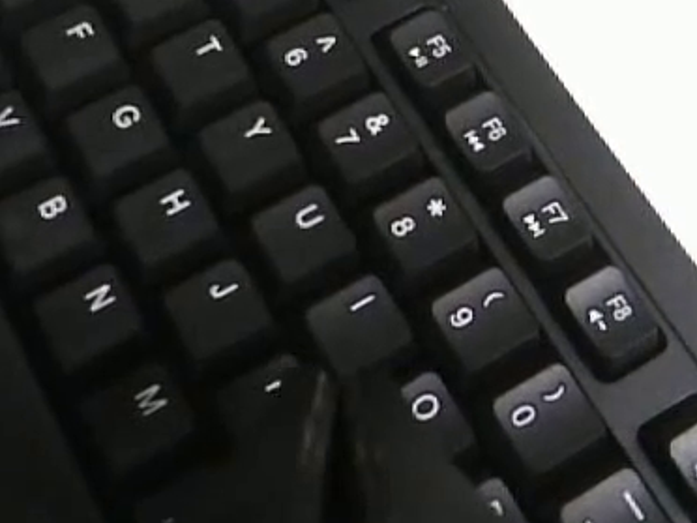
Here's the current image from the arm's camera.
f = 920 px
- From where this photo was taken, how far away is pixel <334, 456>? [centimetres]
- 10.1 centimetres
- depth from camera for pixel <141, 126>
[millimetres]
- 163 millimetres
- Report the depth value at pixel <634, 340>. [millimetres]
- 154 millimetres
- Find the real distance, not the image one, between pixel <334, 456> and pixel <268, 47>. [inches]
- 3.6 inches
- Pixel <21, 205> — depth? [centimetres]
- 15.8 centimetres
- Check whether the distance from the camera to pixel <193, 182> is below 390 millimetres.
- yep
